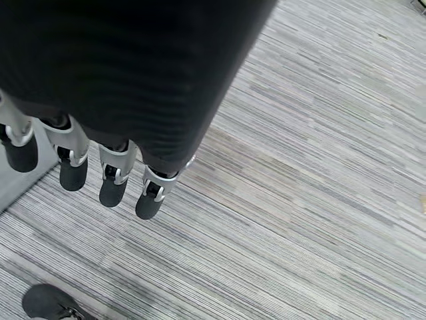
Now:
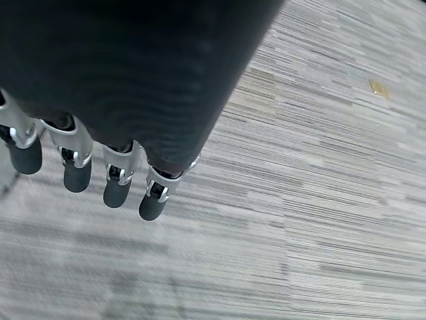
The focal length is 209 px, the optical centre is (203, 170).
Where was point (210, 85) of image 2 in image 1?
on the gripper
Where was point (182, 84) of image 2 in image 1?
on the gripper
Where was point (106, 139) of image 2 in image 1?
on the gripper
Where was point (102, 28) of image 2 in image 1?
on the gripper
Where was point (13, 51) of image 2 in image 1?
on the gripper
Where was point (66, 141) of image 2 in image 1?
on the gripper
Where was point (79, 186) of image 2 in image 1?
on the gripper
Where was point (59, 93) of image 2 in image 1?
on the gripper
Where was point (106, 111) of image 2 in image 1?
on the gripper
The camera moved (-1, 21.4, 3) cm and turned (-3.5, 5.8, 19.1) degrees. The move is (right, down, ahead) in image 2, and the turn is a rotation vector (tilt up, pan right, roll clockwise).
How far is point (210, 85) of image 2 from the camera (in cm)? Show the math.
In image 1: it moves with the camera, so can't triangulate
Estimated depth ≈ 5.1 cm
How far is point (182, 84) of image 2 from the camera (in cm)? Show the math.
In image 1: it moves with the camera, so can't triangulate
Estimated depth ≈ 4.8 cm
